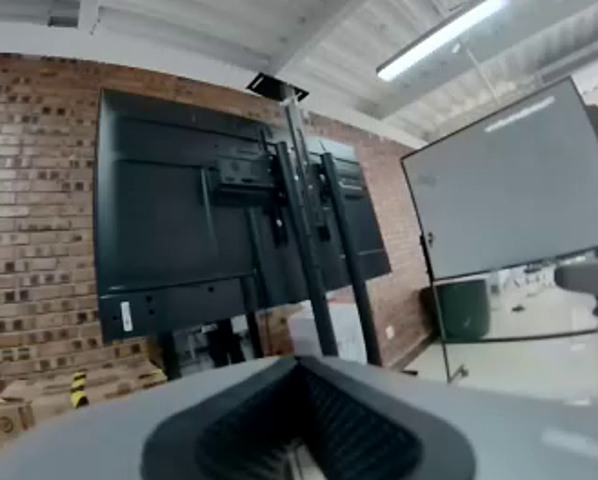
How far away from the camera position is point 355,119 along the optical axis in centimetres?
295.2

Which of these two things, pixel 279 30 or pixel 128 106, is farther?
pixel 279 30

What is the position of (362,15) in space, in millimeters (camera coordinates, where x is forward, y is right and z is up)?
(1712, 512, 1719)

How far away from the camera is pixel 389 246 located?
8.786ft

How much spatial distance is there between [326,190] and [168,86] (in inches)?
51.46

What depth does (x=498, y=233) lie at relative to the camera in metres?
1.369

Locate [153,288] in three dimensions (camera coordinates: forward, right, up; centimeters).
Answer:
(55.9, -32.0, -11.0)

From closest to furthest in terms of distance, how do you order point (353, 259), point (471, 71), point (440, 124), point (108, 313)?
point (108, 313) → point (353, 259) → point (471, 71) → point (440, 124)

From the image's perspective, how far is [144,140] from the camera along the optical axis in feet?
2.107

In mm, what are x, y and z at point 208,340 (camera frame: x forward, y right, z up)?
(916, -318, -362)

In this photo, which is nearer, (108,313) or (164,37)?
(108,313)

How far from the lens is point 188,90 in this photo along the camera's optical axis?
5.110 feet

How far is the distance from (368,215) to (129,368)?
1.216 m

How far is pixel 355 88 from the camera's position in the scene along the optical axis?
8.621ft

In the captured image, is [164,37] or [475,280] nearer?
[164,37]

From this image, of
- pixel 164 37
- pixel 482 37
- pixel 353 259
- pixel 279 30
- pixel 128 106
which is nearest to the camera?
pixel 128 106

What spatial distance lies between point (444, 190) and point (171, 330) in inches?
65.30

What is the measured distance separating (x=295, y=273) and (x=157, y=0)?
74.15 inches

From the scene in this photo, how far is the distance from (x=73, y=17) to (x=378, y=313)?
3.167 m

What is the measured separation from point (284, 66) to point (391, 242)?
1926 millimetres

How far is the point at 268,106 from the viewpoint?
2.019 metres

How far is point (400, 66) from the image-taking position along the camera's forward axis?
1827 mm

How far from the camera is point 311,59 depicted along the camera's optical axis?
6.916 feet
